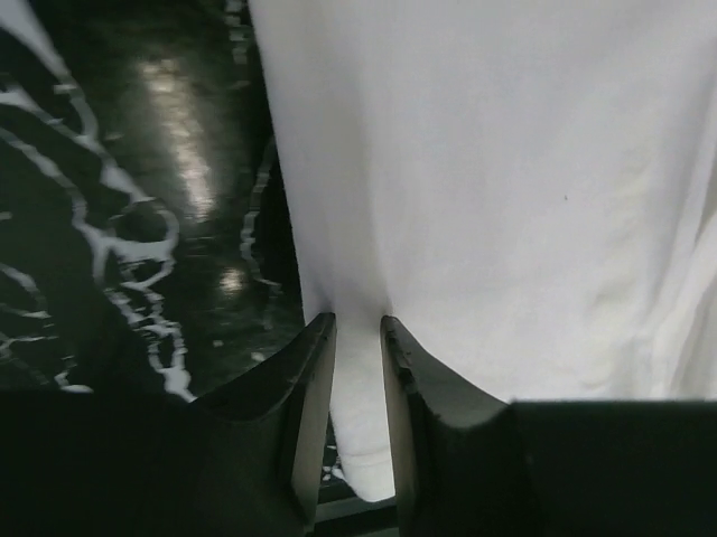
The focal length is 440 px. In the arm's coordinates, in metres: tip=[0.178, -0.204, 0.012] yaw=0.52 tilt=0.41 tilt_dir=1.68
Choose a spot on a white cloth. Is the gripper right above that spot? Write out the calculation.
White cloth: at (496, 161)
Where the gripper would land: (353, 324)
Error right in the image ≈ 0.043 m
Error up in the image ≈ 0.056 m
Image right, in the arm's axes = (cos(yaw), sin(yaw)) = (cos(0.52), sin(0.52)) = (0.868, 0.497)
Image up, in the arm's axes = (-sin(yaw), cos(yaw)) = (-0.497, 0.868)
Move = error right × image right + error up × image up = 0.043 × (0.868, 0.497) + 0.056 × (-0.497, 0.868) = (0.009, 0.070) m
Goal = tip + move = (0.178, -0.204) + (0.009, 0.070) = (0.187, -0.134) m
Length of the move = √(0.009² + 0.070²) = 0.071 m
Lined up (within 0.02 m)? 0.071 ≥ 0.02, so no
